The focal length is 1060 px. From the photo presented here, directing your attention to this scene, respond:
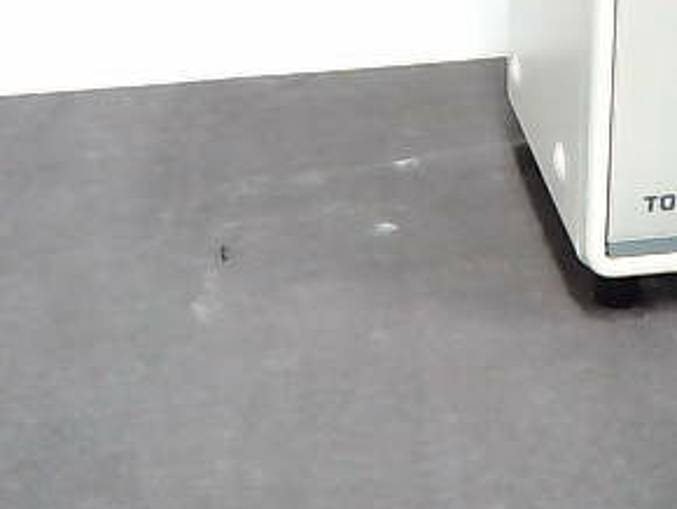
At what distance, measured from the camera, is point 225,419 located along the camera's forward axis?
0.375 meters

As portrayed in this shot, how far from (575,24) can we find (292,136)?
26.7 cm

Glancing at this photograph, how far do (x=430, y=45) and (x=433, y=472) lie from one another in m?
0.440

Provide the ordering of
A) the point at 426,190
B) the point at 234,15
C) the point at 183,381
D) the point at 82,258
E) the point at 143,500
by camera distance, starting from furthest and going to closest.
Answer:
the point at 234,15 → the point at 426,190 → the point at 82,258 → the point at 183,381 → the point at 143,500

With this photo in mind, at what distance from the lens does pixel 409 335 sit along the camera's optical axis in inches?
16.34

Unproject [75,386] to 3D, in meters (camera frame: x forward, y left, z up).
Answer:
(0.404, 0.097, -0.050)

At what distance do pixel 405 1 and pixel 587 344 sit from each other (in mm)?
374

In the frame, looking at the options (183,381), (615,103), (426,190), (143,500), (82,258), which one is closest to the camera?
(143,500)

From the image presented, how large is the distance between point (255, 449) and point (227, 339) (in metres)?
0.077

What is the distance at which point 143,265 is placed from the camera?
489 millimetres

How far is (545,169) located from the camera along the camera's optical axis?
1.504ft

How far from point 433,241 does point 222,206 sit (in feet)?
0.380

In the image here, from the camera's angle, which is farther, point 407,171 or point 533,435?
point 407,171

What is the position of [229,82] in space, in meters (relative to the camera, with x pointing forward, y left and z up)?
(0.717, 0.069, 0.110)

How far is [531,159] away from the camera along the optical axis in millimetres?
562

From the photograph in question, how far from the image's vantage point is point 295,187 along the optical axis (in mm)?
556

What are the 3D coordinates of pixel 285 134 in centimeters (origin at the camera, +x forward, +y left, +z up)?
(62.8, 2.9, 6.9)

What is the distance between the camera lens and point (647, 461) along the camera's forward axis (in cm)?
32.9

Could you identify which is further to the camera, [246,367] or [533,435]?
[246,367]

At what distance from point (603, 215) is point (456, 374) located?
79 millimetres

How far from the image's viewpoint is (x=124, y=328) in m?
0.440

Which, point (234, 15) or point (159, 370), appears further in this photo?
point (234, 15)

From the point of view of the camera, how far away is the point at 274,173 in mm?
575
